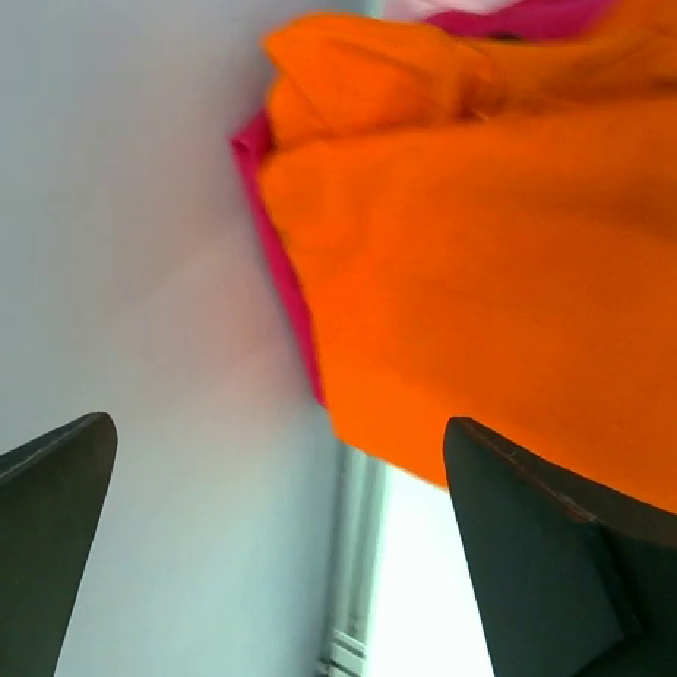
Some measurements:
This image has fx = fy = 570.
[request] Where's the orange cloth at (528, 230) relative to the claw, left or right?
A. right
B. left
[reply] A.
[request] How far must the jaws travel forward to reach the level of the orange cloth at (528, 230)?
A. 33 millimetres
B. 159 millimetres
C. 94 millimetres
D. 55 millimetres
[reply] C.
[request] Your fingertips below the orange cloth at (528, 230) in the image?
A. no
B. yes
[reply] B.
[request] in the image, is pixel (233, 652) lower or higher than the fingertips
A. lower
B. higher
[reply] A.
